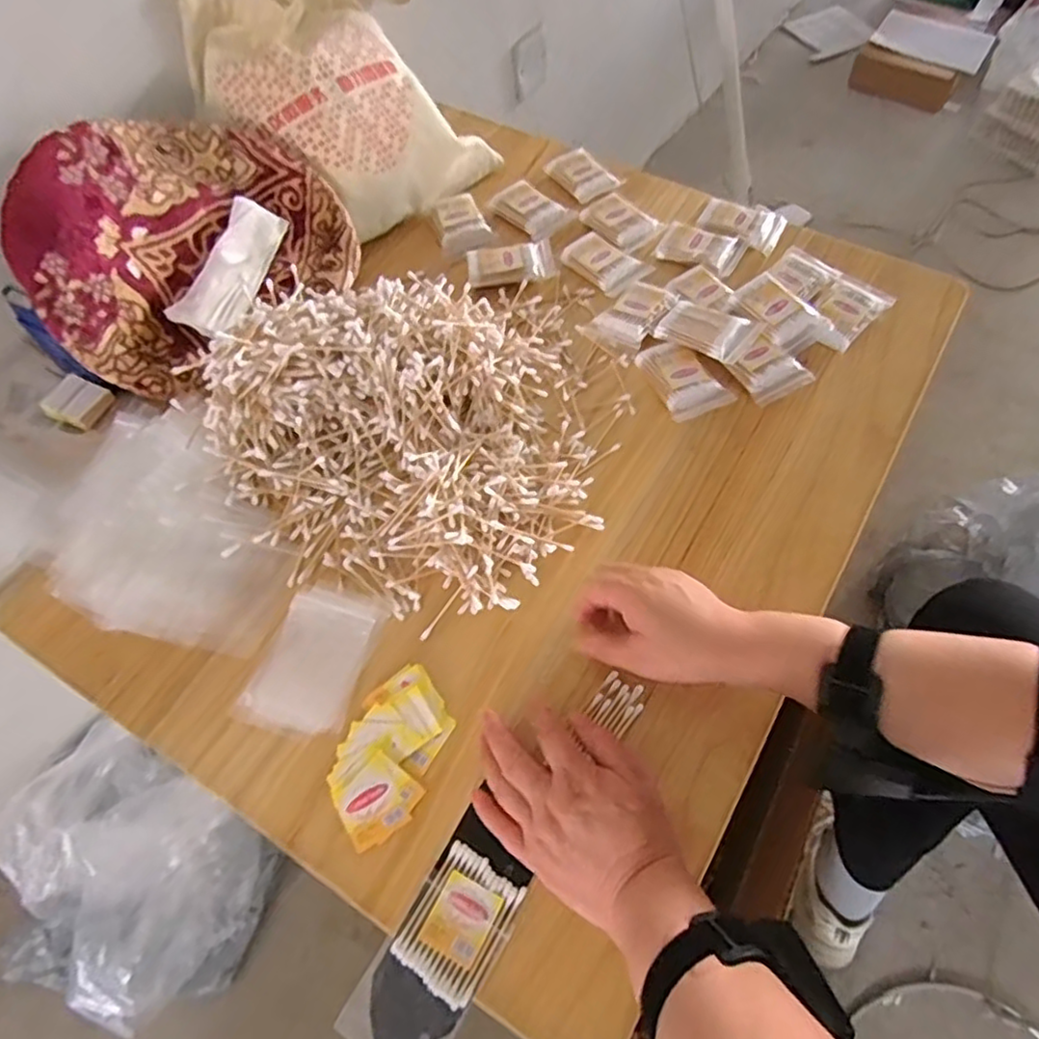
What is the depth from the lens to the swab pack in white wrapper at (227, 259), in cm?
63.9
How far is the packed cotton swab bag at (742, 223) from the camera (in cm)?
75.8
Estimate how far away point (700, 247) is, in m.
0.720
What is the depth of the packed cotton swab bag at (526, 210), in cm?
77.2
